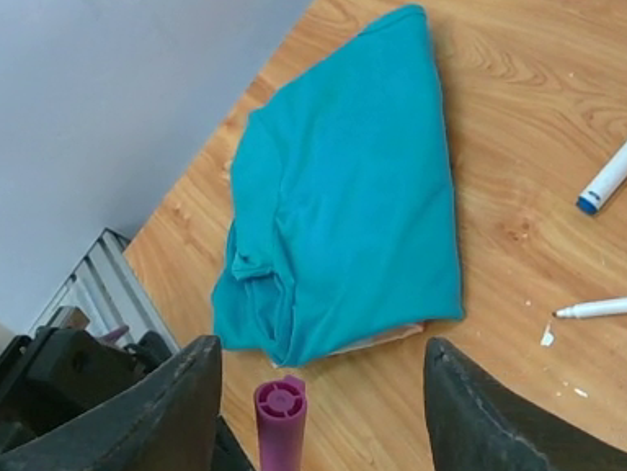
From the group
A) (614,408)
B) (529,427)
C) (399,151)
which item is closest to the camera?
(529,427)

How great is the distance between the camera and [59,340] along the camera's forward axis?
0.209m

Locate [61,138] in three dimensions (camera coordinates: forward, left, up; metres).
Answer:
(0.730, 0.286, 0.109)

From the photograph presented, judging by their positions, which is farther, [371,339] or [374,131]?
[374,131]

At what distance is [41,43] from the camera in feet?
2.211

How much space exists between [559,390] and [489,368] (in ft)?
0.161

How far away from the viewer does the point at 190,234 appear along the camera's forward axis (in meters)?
0.698

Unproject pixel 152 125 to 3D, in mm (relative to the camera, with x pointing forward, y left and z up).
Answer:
(780, 194, 133)

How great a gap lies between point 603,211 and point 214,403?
0.359 meters

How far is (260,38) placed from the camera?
0.796 metres

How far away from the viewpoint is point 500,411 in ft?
0.315

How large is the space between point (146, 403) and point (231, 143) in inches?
25.23

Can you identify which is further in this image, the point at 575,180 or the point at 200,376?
the point at 575,180

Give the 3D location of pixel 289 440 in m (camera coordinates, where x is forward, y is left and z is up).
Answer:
(0.145, 0.005, -0.048)

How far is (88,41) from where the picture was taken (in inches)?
27.47

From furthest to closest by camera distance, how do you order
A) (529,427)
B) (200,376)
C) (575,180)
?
1. (575,180)
2. (200,376)
3. (529,427)

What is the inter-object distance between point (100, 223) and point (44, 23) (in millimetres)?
245

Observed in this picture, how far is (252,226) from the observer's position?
577 mm

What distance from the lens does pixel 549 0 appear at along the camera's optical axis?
0.527m

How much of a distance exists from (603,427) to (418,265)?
0.533 feet

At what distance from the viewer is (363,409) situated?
0.467 metres

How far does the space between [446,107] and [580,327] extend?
0.763 ft

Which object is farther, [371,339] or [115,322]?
[115,322]
